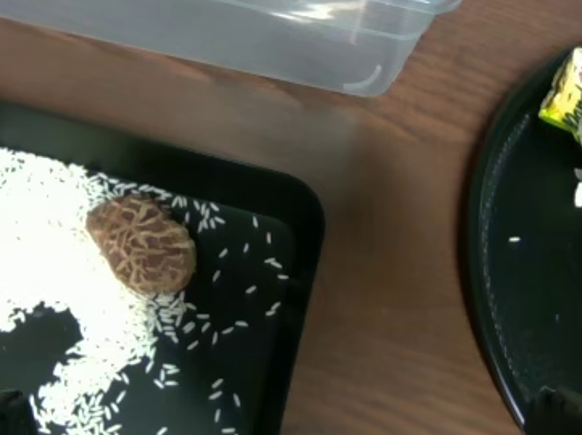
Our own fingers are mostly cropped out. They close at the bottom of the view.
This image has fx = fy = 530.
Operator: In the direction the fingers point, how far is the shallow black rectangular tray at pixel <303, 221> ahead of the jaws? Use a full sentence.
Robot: In the gripper's forward direction, the gap from the tips to the shallow black rectangular tray at pixel <303, 221> measures 199 mm.
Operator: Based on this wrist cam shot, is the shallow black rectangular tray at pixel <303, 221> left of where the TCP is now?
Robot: No
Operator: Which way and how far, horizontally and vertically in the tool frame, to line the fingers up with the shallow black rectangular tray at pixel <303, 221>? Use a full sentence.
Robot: The sideways and vertical offset from the gripper's axis to the shallow black rectangular tray at pixel <303, 221> is 12 mm right and 54 mm down.
